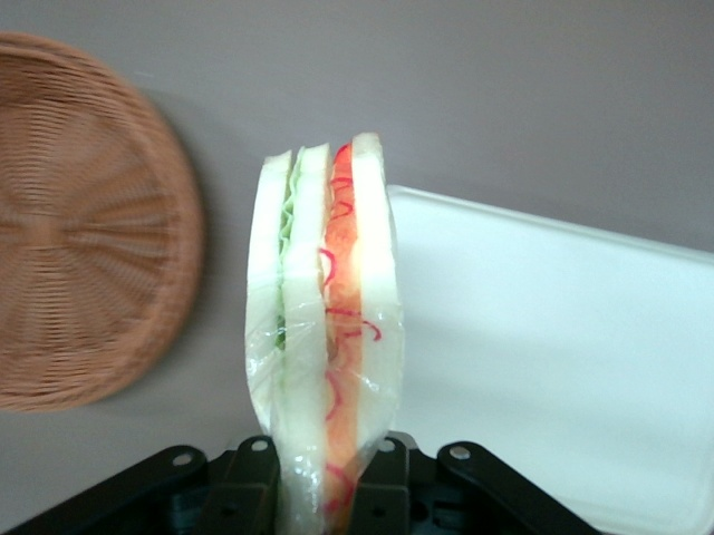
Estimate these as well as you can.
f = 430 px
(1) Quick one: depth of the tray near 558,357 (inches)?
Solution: 15 inches
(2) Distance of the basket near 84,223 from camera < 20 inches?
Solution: yes
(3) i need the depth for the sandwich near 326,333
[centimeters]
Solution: 12 centimeters
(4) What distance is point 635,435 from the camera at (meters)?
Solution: 0.39 meters
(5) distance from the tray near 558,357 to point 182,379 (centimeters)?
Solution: 34 centimeters
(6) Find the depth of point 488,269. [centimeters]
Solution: 38 centimeters
